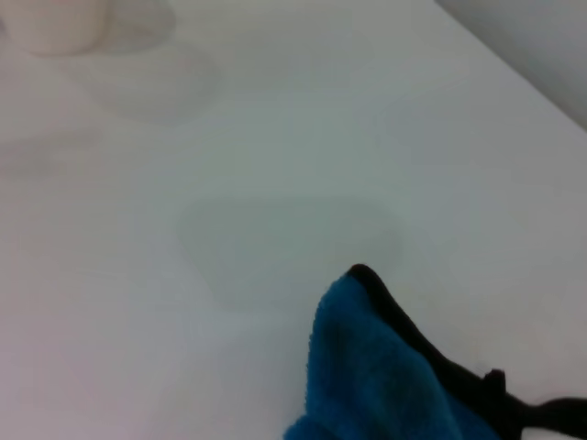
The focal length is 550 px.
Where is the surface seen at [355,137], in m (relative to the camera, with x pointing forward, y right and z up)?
(0.286, 0.029, 0.043)

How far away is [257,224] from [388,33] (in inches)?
6.74

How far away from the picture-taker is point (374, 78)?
0.318 meters

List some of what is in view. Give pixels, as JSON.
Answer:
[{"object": "blue rag", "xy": [376, 375]}]

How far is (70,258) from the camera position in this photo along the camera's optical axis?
0.740ft

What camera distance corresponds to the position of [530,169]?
0.952 feet

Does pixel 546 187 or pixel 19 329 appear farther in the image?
pixel 546 187

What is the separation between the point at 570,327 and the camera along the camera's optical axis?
0.235m

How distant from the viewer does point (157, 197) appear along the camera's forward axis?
24.9 centimetres

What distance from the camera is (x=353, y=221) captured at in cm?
25.4

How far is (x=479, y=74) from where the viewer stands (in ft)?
1.095

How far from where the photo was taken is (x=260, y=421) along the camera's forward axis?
0.643 ft

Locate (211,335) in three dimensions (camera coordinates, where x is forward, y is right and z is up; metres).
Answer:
(0.213, -0.034, -0.044)

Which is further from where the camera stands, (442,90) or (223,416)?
(442,90)

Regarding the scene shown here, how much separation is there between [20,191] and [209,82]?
0.110 metres

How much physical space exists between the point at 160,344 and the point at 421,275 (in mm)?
112

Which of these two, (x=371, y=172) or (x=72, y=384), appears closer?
(x=72, y=384)

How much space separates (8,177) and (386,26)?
0.768 ft
